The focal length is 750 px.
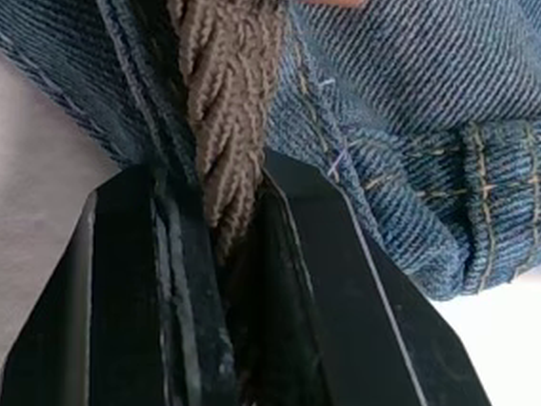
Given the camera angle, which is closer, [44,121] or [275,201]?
[275,201]

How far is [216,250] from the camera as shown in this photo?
3.01 inches

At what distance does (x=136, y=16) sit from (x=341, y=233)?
0.106 feet

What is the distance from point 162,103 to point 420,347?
3.6 cm

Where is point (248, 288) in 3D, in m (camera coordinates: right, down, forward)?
(-0.002, 0.009, 0.078)

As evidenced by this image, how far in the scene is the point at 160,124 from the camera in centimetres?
8.3

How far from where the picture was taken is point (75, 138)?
0.101 meters

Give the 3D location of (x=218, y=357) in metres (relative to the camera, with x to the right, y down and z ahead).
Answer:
(-0.005, 0.013, 0.066)

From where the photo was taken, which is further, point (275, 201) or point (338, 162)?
point (338, 162)

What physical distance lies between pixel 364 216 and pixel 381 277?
0.042 metres

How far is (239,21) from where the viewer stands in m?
0.075

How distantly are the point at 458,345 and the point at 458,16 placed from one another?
6.5 centimetres

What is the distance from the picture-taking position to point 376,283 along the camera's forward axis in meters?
0.070

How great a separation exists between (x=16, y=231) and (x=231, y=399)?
0.044 meters

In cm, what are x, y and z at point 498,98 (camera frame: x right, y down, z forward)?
(3.5, -1.6, 12.0)

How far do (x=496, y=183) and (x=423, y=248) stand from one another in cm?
1.5

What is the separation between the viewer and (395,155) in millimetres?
116

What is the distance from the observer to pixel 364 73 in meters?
0.113

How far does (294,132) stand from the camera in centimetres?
10.4

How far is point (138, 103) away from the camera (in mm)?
84
